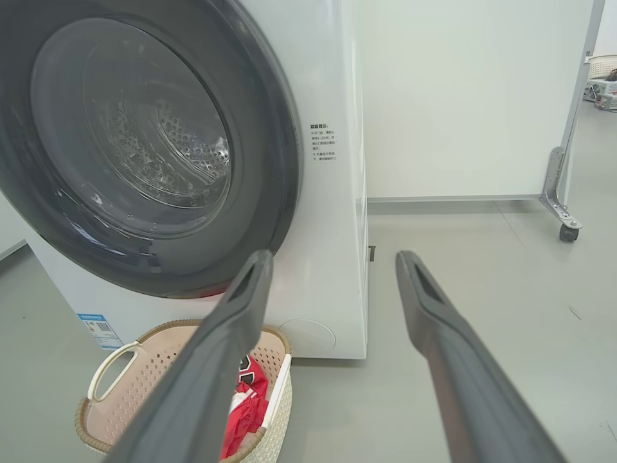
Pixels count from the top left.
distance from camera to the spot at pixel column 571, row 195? 114.4 cm
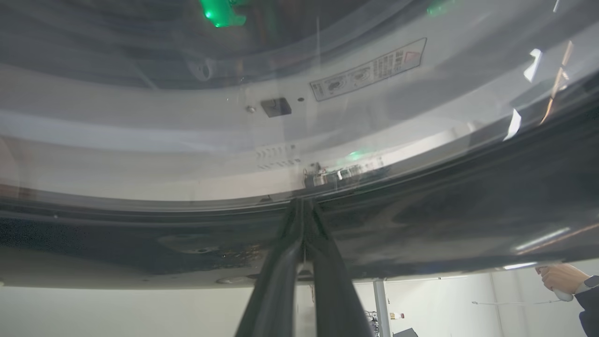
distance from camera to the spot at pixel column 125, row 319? 46.3 cm
